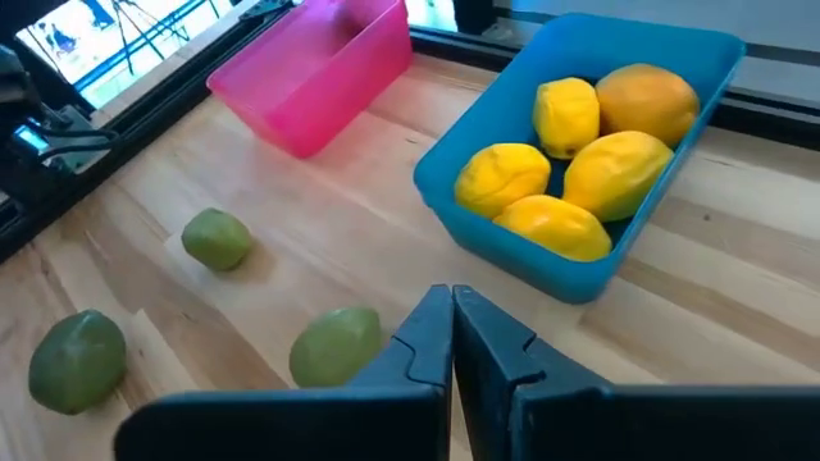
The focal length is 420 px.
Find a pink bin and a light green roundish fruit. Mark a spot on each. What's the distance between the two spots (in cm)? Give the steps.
Pink bin: pixel (323, 33), depth ~ 47.2 cm
Light green roundish fruit: pixel (78, 359), depth ~ 28.1 cm
Difference in the image plane ~ 33.7 cm
Depth difference = 47.2 - 28.1 = 19.1 cm
Distance = sqrt(difference in the image plane**2 + depth difference**2) = sqrt(33.7**2 + 19.1**2) = 38.7 cm
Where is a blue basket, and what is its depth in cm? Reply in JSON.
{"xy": [584, 45], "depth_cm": 30.6}
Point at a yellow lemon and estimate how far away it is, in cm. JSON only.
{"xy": [505, 173], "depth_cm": 26.4}
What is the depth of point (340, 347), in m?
0.235
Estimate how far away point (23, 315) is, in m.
0.386
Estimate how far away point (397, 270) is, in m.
0.298
